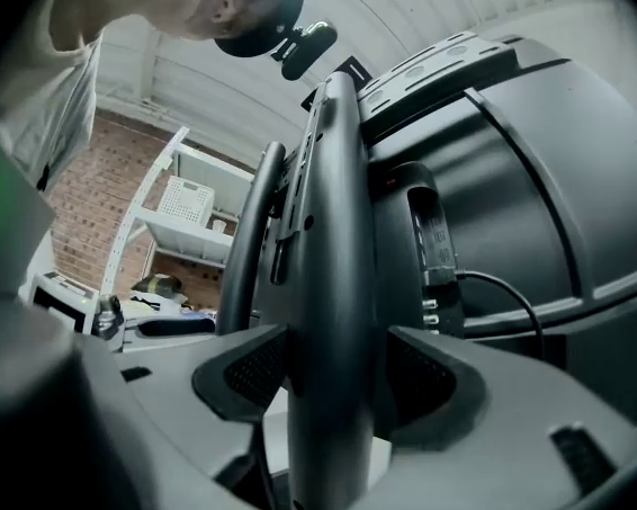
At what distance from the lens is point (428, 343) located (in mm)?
59

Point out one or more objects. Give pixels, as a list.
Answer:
- post (335, 243)

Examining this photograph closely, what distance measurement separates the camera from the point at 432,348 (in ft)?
0.18

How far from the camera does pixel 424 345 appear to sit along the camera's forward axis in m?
0.06

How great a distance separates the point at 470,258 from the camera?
12.4 cm

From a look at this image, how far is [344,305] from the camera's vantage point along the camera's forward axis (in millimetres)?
95
